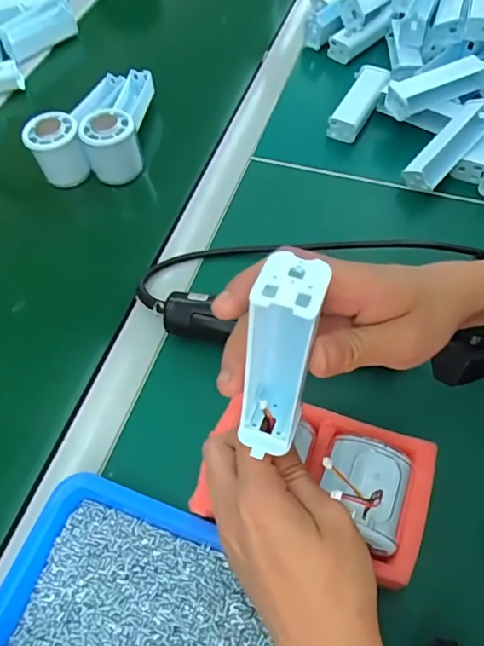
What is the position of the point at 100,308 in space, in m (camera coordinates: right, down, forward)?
(-0.307, -0.032, 1.064)

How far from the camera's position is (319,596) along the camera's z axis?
215 mm

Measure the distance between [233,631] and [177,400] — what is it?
6.87 inches

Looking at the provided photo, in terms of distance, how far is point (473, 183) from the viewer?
504mm

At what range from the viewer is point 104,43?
169.5 centimetres

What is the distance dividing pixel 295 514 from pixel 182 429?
0.200 m

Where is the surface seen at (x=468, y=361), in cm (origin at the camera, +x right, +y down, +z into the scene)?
(14.1, 2.4, 30.6)

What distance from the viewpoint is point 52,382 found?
3.370ft

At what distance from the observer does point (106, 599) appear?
327 mm

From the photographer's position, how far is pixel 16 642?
1.045ft

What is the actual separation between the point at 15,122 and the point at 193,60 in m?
1.396

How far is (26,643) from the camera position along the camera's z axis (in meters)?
0.318

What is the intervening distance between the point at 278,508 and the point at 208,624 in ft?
0.474

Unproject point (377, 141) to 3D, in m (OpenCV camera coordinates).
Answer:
(0.157, -0.211, 0.574)

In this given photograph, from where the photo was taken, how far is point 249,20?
1766mm

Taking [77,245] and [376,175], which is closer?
[376,175]

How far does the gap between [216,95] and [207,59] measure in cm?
18.2

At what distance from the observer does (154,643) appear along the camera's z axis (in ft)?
1.022

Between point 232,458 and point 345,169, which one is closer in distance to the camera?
point 232,458

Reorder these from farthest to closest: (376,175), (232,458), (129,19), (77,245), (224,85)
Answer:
1. (224,85)
2. (129,19)
3. (77,245)
4. (376,175)
5. (232,458)

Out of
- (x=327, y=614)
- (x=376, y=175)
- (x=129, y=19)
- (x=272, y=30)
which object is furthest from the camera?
(x=272, y=30)

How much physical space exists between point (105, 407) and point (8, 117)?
0.510 meters
